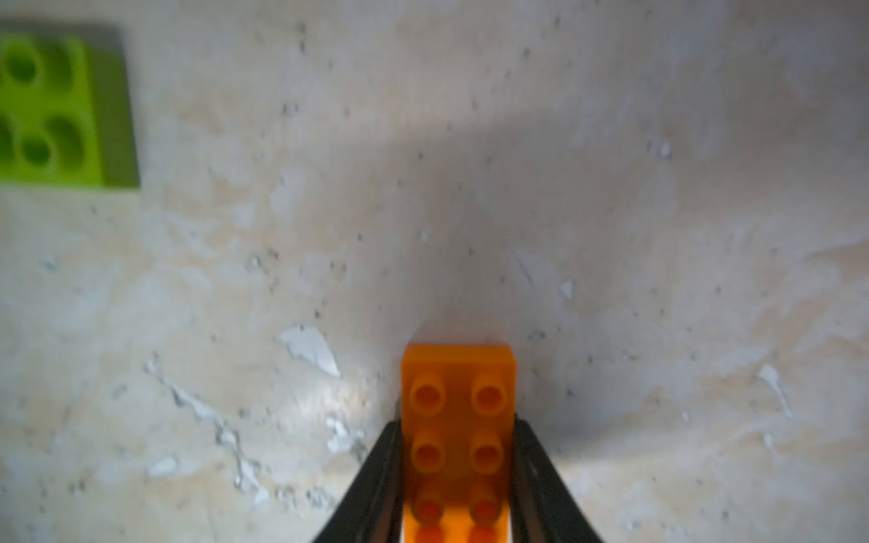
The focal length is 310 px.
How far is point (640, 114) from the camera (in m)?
0.080
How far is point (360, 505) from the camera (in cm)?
6.3
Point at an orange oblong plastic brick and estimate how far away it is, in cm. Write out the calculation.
Position in the image: (456, 379)
Endpoints: (403, 443), (511, 443)
Size in the image = 511 - 403 = 108 px
Real size ≈ 2.9 cm
Depth = focal length × real size / size in the image = 310 × 2.9 / 108 = 8.3 cm
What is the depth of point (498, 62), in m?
0.077
